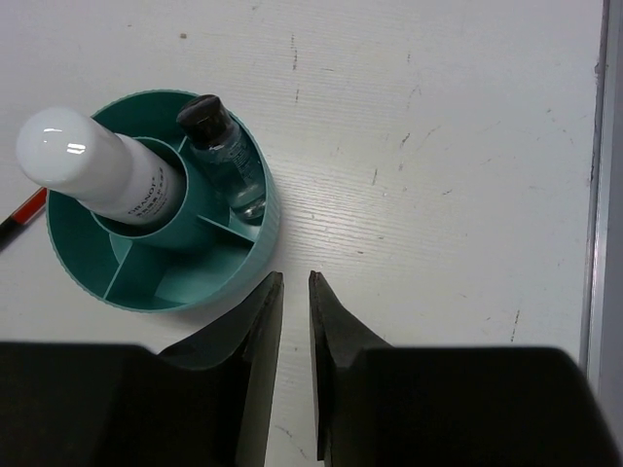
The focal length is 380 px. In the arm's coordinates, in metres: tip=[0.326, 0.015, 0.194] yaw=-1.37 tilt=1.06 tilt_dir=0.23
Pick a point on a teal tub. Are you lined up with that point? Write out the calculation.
Teal tub: at (255, 255)
Going straight down, the gripper lands at: (314, 294)
Error right in the picture ≈ -0.036 m
Error up in the picture ≈ 0.023 m
Picture right, in the arm's axes = (cos(yaw), sin(yaw)) = (cos(-1.37), sin(-1.37)) = (0.199, -0.980)
Picture up, in the arm's axes = (-sin(yaw), cos(yaw)) = (0.980, 0.199)
Move = error right * picture right + error up * picture up = -0.036 * (0.199, -0.980) + 0.023 * (0.980, 0.199) = (0.015, 0.040) m
Target = tip + move = (0.326, 0.015) + (0.015, 0.040) = (0.341, 0.055) m
Length of the move = sqrt(0.015^2 + 0.040^2) = 0.043 m
Lined up (within 0.02 m)? 0.043 >= 0.02, so no
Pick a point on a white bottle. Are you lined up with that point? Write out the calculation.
White bottle: at (92, 165)
Going straight down, the gripper lands at: (314, 294)
Error right in the picture ≈ -0.087 m
Error up in the picture ≈ 0.047 m
Picture right, in the arm's axes = (cos(yaw), sin(yaw)) = (cos(-1.37), sin(-1.37)) = (0.199, -0.980)
Picture up, in the arm's axes = (-sin(yaw), cos(yaw)) = (0.980, 0.199)
Move = error right * picture right + error up * picture up = -0.087 * (0.199, -0.980) + 0.047 * (0.980, 0.199) = (0.029, 0.095) m
Target = tip + move = (0.326, 0.015) + (0.029, 0.095) = (0.355, 0.110) m
Length of the move = sqrt(0.029^2 + 0.095^2) = 0.099 m
Lined up (within 0.02 m)? 0.099 >= 0.02, so no
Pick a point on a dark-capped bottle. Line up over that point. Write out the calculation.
Dark-capped bottle: at (222, 151)
Going straight down, the gripper lands at: (314, 294)
Error right in the picture ≈ -0.055 m
Error up in the picture ≈ 0.087 m
Picture right, in the arm's axes = (cos(yaw), sin(yaw)) = (cos(-1.37), sin(-1.37)) = (0.199, -0.980)
Picture up, in the arm's axes = (-sin(yaw), cos(yaw)) = (0.980, 0.199)
Move = error right * picture right + error up * picture up = -0.055 * (0.199, -0.980) + 0.087 * (0.980, 0.199) = (0.074, 0.071) m
Target = tip + move = (0.326, 0.015) + (0.074, 0.071) = (0.400, 0.086) m
Length of the move = sqrt(0.074^2 + 0.071^2) = 0.103 m
Lined up to begin with (within 0.02 m)? 0.103 >= 0.02, so no
